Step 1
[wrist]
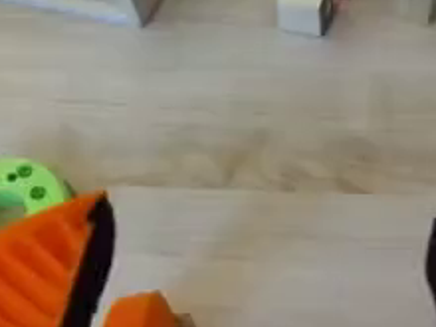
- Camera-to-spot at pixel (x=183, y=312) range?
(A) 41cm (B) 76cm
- (A) 41cm
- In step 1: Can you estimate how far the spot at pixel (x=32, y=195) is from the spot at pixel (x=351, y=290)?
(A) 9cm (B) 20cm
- (B) 20cm
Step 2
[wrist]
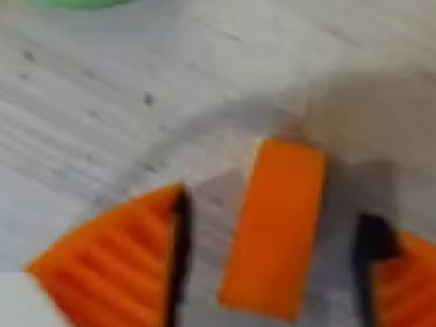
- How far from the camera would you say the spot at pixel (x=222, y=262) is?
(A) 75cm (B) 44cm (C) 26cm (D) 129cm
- (C) 26cm
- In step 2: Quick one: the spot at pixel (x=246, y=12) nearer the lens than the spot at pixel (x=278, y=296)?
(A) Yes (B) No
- (B) No
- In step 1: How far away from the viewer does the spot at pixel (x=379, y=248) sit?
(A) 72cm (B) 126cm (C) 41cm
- (C) 41cm
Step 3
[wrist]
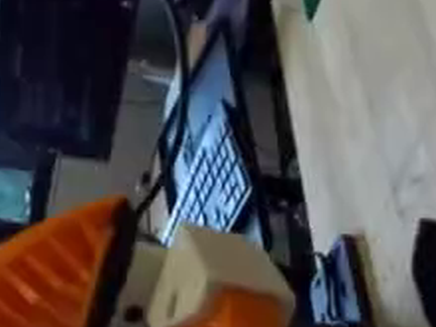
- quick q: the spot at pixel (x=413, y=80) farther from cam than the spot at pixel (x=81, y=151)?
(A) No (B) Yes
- (A) No
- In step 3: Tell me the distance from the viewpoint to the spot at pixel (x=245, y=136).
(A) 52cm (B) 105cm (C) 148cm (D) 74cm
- (D) 74cm
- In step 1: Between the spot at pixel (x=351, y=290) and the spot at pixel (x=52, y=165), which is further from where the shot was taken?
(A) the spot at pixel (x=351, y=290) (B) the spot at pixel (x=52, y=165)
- (B) the spot at pixel (x=52, y=165)
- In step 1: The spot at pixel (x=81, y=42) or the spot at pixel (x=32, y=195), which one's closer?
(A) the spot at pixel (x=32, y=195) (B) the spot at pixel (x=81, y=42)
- (A) the spot at pixel (x=32, y=195)
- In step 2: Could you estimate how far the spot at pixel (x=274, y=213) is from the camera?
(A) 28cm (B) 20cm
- (B) 20cm
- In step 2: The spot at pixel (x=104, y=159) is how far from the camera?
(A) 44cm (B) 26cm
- (B) 26cm
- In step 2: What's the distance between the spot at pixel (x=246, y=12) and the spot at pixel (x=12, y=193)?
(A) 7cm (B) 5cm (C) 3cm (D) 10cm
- (D) 10cm
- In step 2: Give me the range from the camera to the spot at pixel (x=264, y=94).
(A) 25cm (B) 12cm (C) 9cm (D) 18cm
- (A) 25cm
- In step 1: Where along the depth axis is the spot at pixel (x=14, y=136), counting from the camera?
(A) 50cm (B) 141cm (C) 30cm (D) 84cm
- (A) 50cm
